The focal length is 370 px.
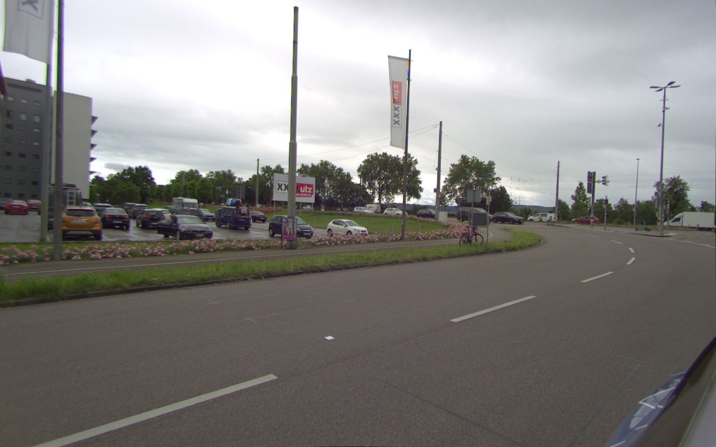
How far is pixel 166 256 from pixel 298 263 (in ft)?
16.1

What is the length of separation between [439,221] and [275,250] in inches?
1099

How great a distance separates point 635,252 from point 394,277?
47.3 feet

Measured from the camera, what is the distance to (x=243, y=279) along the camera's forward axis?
30.2 ft

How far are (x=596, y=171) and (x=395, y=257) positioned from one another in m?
39.8

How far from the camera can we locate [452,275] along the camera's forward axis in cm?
1013

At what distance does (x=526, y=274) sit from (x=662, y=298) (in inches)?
136

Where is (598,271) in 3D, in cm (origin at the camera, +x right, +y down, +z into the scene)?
(748, 154, 1130)

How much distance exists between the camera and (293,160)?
15.5 meters

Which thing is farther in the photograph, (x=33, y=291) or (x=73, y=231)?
(x=73, y=231)

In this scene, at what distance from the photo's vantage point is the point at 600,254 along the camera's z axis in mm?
16673

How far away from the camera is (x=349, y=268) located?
11454 mm

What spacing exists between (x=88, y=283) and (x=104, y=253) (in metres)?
5.32

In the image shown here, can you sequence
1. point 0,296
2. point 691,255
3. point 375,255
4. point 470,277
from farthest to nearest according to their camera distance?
point 691,255 → point 375,255 → point 470,277 → point 0,296

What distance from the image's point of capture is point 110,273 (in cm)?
821

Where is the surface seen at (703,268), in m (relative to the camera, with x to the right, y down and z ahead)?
(11.34, 1.53, 11.99)

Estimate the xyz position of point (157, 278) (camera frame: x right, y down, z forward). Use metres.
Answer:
(-4.33, 1.27, 8.17)

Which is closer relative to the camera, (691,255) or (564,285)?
(564,285)

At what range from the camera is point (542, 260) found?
14128 millimetres

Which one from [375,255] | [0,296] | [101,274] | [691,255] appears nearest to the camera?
[0,296]

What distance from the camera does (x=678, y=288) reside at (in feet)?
27.7

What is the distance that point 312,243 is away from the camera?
56.2ft

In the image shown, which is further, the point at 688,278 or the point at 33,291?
the point at 688,278
